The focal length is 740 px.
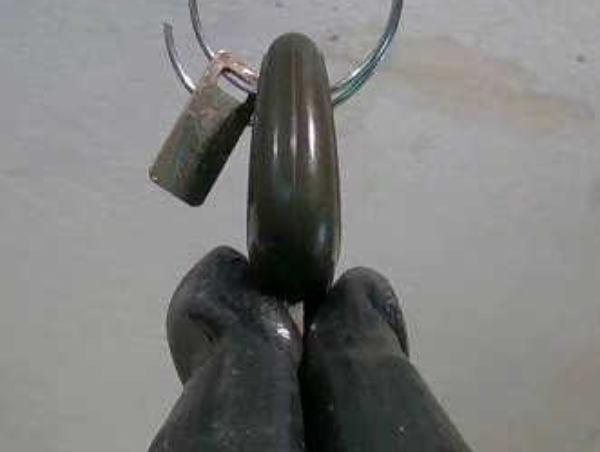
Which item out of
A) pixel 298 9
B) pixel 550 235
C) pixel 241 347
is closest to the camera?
pixel 241 347

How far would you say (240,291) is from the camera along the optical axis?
0.091 m

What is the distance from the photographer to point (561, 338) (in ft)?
1.593

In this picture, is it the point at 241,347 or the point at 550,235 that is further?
the point at 550,235

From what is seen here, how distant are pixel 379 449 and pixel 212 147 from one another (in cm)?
6.0

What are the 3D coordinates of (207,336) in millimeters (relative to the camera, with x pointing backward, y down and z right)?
(-84, 13, -11)

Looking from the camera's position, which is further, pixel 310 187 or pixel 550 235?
pixel 550 235

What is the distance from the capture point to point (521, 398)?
506 millimetres

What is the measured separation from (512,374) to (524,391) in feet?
0.059

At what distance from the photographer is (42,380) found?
48.1 centimetres

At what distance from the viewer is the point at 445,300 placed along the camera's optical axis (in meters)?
0.468

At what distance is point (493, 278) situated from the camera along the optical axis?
0.464 metres

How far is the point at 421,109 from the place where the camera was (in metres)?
0.414

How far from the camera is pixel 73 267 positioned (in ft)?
1.464

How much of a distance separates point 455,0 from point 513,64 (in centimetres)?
4.7

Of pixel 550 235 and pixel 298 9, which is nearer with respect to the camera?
pixel 298 9

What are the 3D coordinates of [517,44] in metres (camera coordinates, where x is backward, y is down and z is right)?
(-0.401, -0.093, 0.111)

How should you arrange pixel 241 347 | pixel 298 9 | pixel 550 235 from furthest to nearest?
pixel 550 235 > pixel 298 9 > pixel 241 347

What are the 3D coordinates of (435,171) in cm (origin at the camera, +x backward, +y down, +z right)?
(-43.0, -3.0, 7.6)

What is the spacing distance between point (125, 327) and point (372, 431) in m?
0.421

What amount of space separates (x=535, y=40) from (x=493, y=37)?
0.072ft

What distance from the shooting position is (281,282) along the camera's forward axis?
0.304ft

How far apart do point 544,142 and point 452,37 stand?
0.269ft
